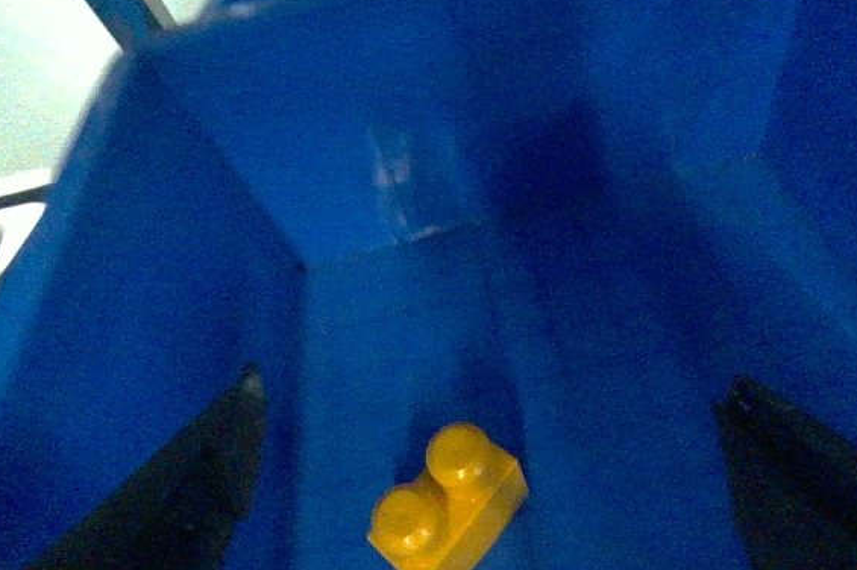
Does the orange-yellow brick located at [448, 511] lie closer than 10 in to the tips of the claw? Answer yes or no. Yes
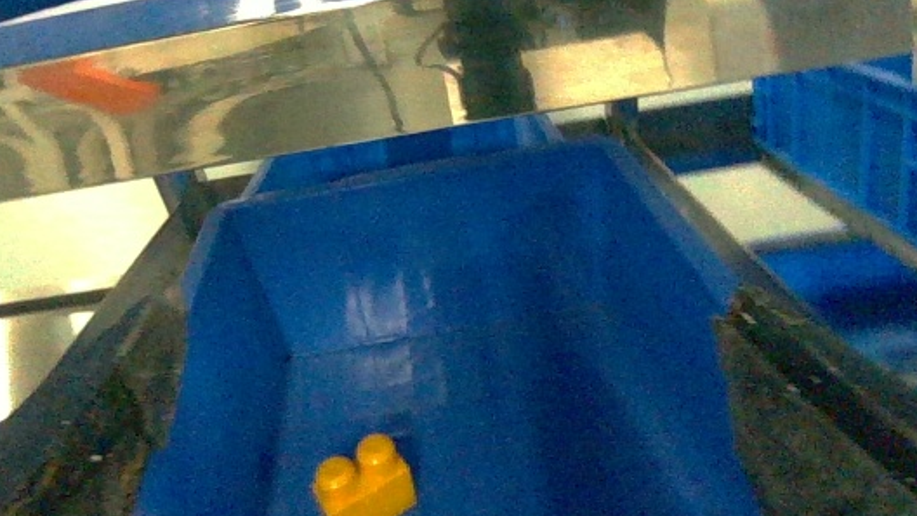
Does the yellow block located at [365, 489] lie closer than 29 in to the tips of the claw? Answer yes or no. Yes
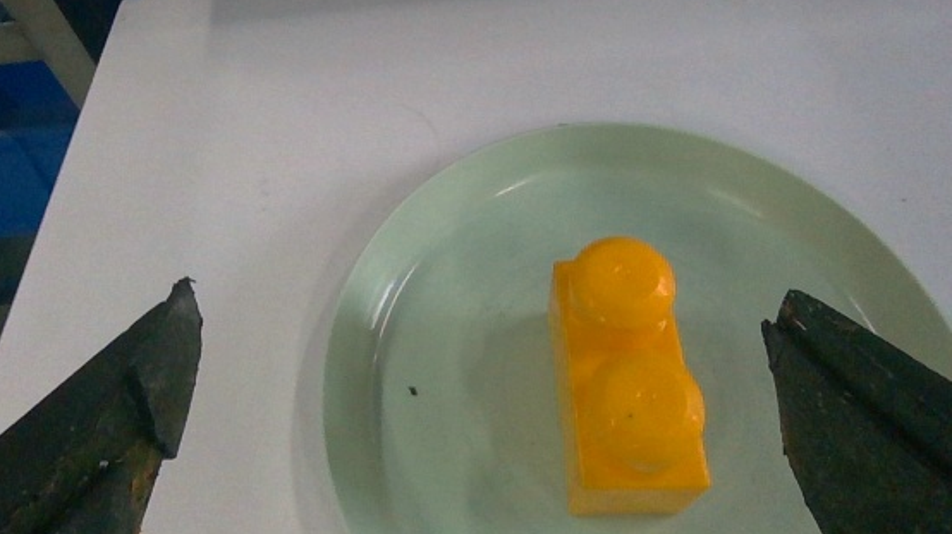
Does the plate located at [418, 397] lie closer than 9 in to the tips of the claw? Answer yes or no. Yes
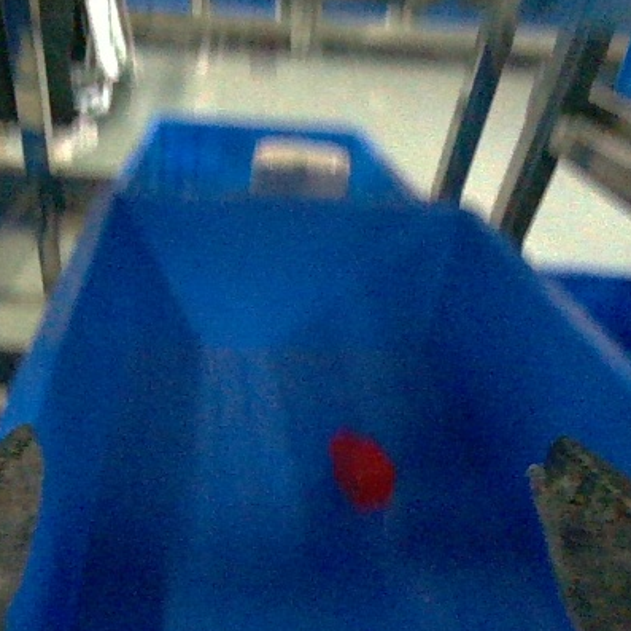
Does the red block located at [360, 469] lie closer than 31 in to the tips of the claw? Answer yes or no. Yes
